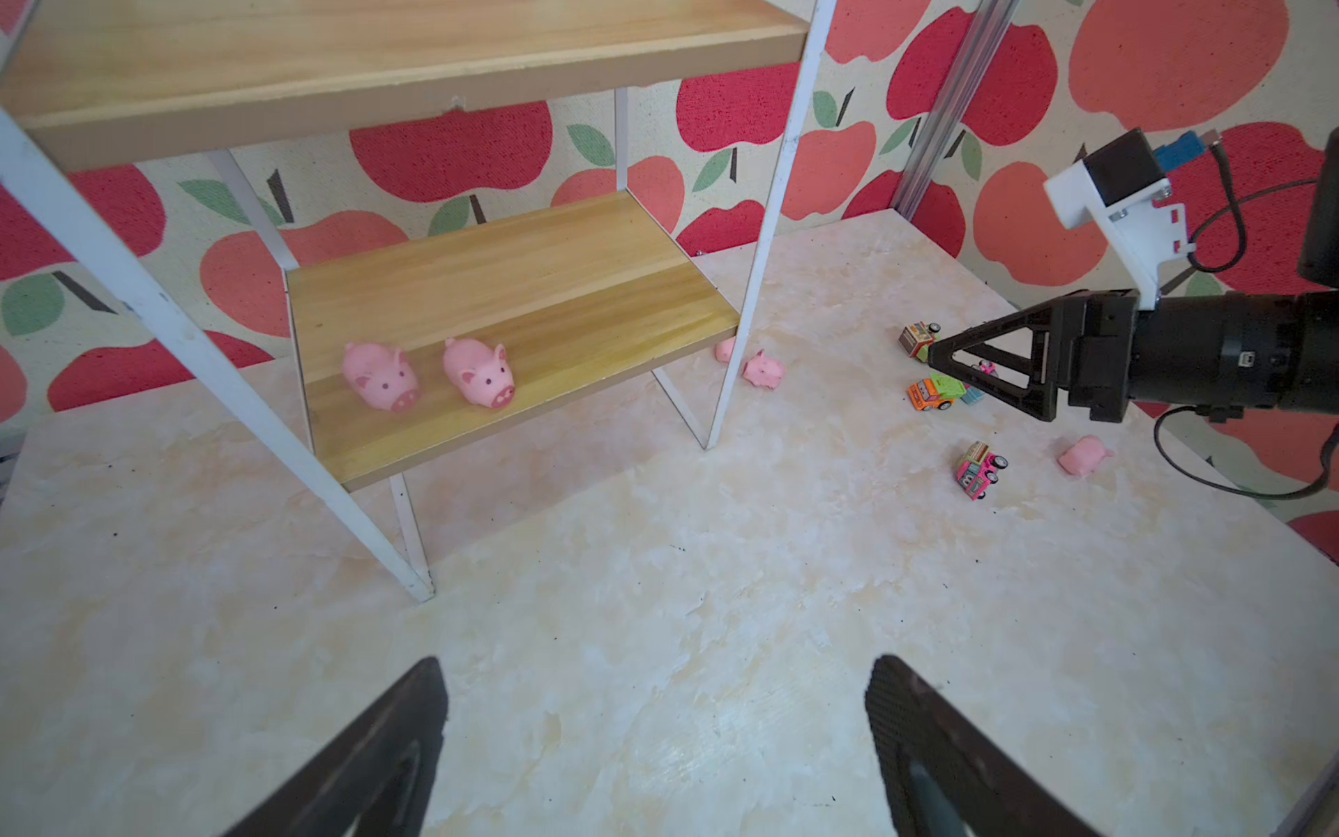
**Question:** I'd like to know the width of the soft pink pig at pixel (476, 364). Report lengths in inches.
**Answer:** Maybe 1.6 in.

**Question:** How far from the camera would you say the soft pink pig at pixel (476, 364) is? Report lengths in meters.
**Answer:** The camera is 0.282 m from the soft pink pig at pixel (476, 364).

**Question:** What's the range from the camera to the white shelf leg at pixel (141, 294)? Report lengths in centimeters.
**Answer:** Depth: 15.5 cm.

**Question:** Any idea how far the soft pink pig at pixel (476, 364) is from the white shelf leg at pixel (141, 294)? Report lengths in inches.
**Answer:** Just about 5.6 in.

